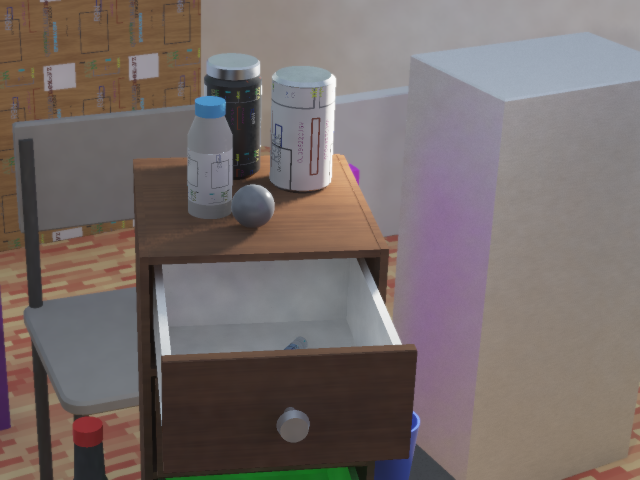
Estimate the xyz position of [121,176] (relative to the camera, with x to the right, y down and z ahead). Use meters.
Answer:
(-0.398, -0.127, 2.563)

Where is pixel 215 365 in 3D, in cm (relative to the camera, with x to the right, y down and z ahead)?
(-8.6, 10.3, 104.9)

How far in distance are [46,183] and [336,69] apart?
86.77 inches

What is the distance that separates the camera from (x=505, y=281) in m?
2.567

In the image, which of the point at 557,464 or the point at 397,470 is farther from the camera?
the point at 557,464

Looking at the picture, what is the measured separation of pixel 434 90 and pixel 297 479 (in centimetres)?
125.9

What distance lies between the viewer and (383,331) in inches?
45.69

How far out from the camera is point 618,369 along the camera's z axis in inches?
112.31

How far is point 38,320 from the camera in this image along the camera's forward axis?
2.544 m

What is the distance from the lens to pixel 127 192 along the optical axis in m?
2.582

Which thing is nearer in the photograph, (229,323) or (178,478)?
(229,323)

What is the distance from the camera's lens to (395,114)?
3914 millimetres

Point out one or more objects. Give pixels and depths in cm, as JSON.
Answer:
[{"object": "can", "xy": [302, 128], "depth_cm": 131.5}, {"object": "bottle", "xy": [210, 160], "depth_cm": 125.3}]

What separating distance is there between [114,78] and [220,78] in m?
2.592

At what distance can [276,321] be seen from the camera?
133.4 cm

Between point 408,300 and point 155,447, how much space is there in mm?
1526

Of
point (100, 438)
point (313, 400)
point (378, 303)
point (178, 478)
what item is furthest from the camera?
point (178, 478)

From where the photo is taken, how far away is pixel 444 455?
2798 mm
